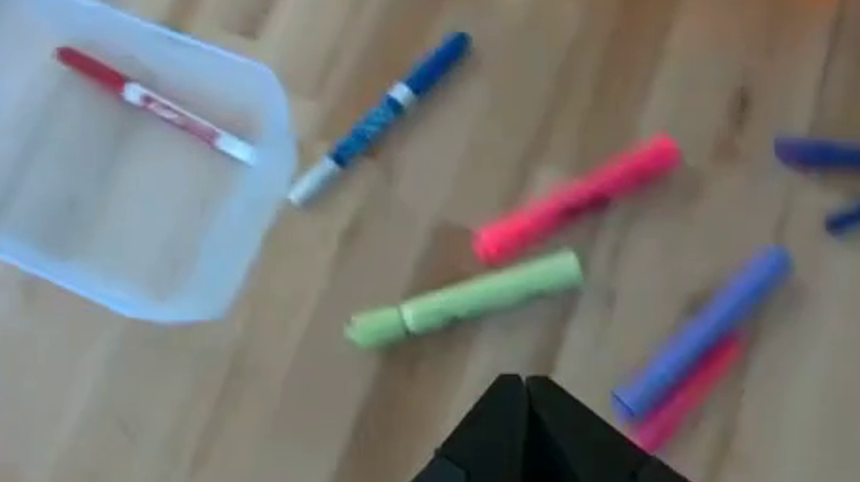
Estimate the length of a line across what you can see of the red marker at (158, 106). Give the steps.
Physical size ≈ 12.8 cm
Edges: (57, 50), (253, 160)
Size in the image = sqrt((253 - 57)^2 + (160 - 50)^2) = 225 px
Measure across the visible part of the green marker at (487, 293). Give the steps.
Physical size ≈ 12.1 cm
Edges: (349, 336), (578, 266)
Size in the image = sqrt((578 - 349)^2 + (336 - 266)^2) = 239 px
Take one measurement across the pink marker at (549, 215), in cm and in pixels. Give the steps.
Physical size ≈ 12.1 cm
Edges: (477, 254), (677, 148)
Size in the image = sqrt((677 - 477)^2 + (254 - 148)^2) = 226 px
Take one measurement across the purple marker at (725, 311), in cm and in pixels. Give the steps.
Physical size ≈ 11.9 cm
Edges: (620, 412), (787, 253)
Size in the image = sqrt((787 - 620)^2 + (412 - 253)^2) = 231 px
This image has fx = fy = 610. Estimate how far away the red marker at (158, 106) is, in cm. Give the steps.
Distance from the camera = focal length * physical size / size in the image = 610 * 12.8 / 225 = 34.7 cm
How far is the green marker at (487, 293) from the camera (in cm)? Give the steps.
Distance from the camera = focal length * physical size / size in the image = 610 * 12.1 / 239 = 30.9 cm
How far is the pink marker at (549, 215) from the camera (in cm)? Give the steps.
Distance from the camera = focal length * physical size / size in the image = 610 * 12.1 / 226 = 32.7 cm
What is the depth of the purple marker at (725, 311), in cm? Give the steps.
Distance from the camera = focal length * physical size / size in the image = 610 * 11.9 / 231 = 31.4 cm
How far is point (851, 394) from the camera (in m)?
0.316
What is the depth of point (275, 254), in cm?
32.9
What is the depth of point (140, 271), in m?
0.325
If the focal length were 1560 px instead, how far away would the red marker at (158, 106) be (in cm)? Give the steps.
Distance from the camera = focal length * physical size / size in the image = 1560 * 12.8 / 225 = 88.7 cm
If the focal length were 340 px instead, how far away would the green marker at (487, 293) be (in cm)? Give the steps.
Distance from the camera = focal length * physical size / size in the image = 340 * 12.1 / 239 = 17.2 cm
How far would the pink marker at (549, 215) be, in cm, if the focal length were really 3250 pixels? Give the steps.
Distance from the camera = focal length * physical size / size in the image = 3250 * 12.1 / 226 = 174.0 cm
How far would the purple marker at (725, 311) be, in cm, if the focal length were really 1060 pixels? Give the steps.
Distance from the camera = focal length * physical size / size in the image = 1060 * 11.9 / 231 = 54.6 cm
